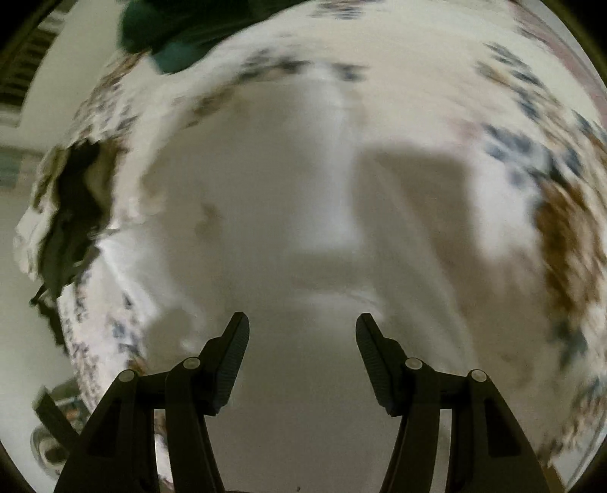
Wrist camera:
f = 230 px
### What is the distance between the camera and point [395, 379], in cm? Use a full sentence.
In camera coordinates, point [395, 379] has a depth of 6.7 cm.

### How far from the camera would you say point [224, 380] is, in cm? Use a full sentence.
Point [224, 380] appears at a camera distance of 7.3 cm.

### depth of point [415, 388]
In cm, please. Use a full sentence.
The camera sees point [415, 388] at a depth of 5.9 cm.

